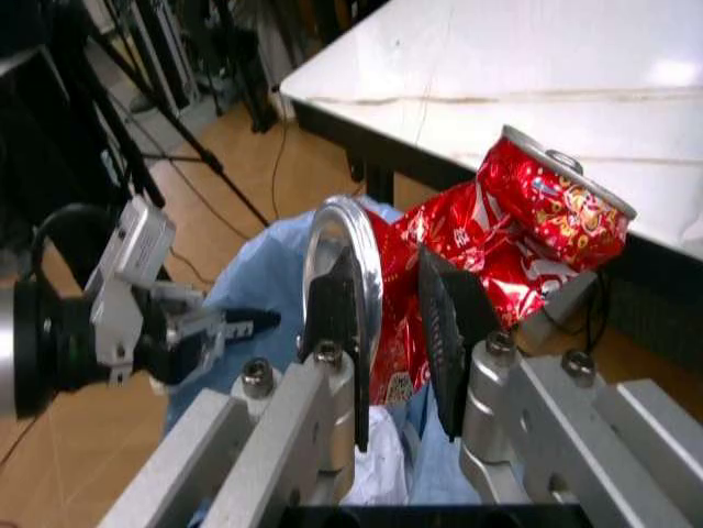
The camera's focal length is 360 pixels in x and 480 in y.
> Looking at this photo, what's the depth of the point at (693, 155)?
Roughly 0.235 meters.
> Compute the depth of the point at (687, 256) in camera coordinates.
It's roughly 0.207 meters from the lens.
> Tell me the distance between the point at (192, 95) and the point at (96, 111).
Approximately 2.241 meters.
